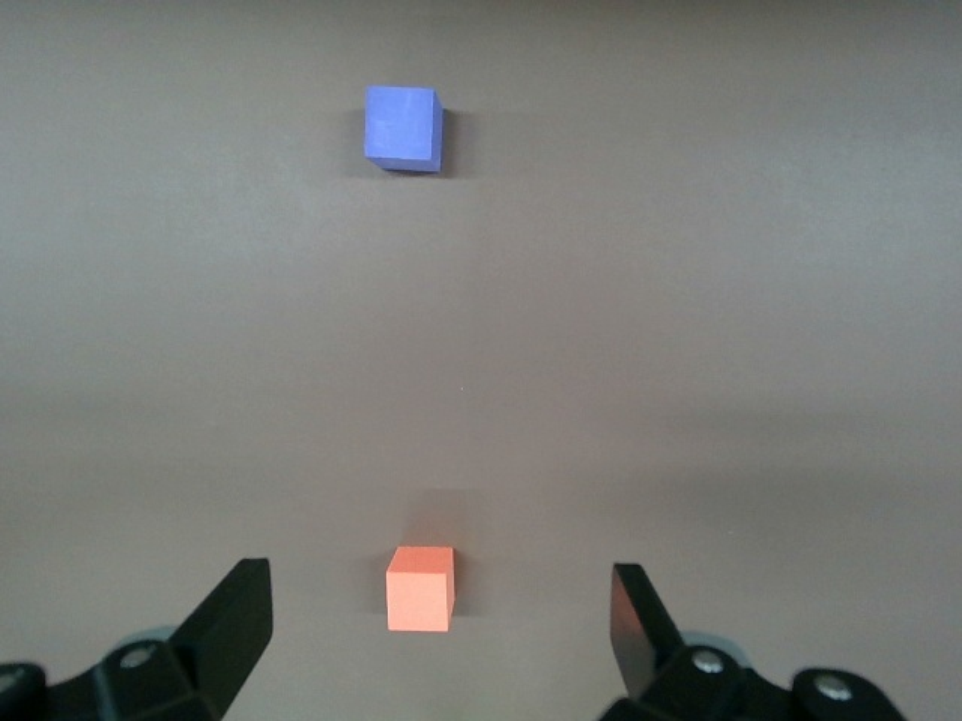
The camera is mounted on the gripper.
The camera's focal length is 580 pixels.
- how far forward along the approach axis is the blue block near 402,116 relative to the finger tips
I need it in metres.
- Approx. 0.372m
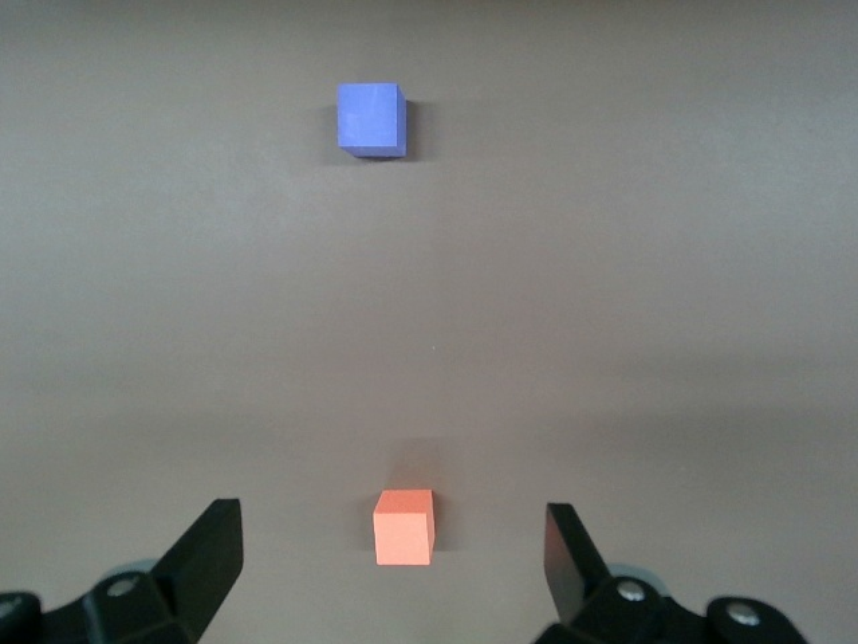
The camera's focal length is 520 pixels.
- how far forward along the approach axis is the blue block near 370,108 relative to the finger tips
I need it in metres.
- Approx. 0.376m
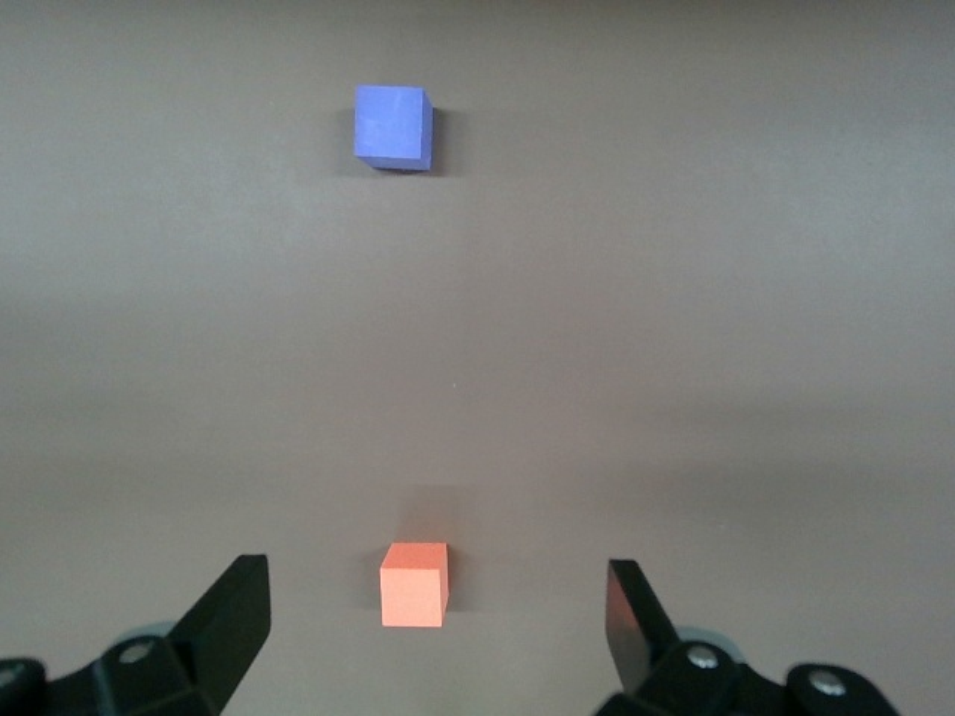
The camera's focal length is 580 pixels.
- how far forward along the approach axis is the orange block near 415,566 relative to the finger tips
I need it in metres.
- Approx. 0.401m
